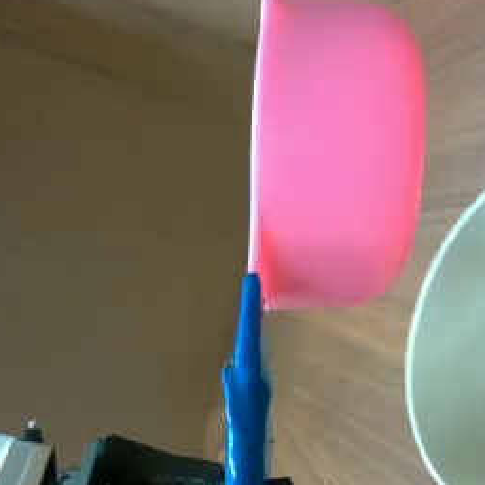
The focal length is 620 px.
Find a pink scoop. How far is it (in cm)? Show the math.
Location: (336, 131)
Edge pixels: (252, 149), (423, 152)
Size in pixels = sqrt((423 - 252)^2 + (152 - 149)^2) = 171 px
True size ≈ 3.5 cm
Depth = focal length * true size / size in pixels = 620 * 3.5 / 171 = 12.7 cm
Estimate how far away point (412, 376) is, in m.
0.341
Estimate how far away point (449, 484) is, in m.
0.297
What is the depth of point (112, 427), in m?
1.022
